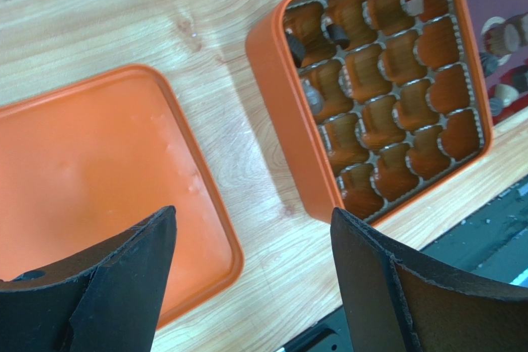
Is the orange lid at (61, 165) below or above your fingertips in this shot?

above

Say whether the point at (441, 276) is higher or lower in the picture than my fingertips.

lower

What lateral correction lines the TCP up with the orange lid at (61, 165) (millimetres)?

134 millimetres left

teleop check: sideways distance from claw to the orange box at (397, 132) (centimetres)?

12.3 centimetres right

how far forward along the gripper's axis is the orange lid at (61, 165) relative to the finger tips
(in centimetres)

approximately 6.8 centimetres

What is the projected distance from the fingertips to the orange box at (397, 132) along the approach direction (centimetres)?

approximately 13.1 centimetres

